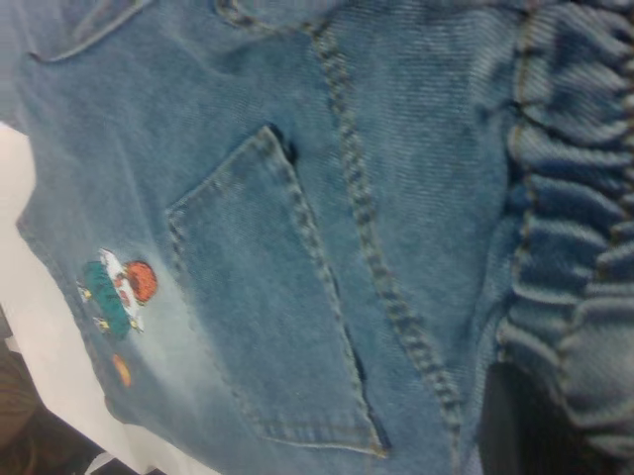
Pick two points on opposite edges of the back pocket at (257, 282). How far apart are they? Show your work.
True size ≈ 13.3 cm
Endpoints: (219, 168), (311, 445)
Apparent size = √((311 - 219)² + (445 - 168)²) = 292 px
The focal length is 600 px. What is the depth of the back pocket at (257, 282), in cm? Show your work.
Depth = focal length · true size / apparent size = 600 · 13.3 / 292 = 27.3 cm
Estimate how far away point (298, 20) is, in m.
0.186
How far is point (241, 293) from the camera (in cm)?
27.9
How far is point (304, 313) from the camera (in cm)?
24.5
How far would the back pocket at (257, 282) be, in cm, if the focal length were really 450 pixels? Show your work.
Depth = focal length · true size / apparent size = 450 · 13.3 / 292 = 20.5 cm
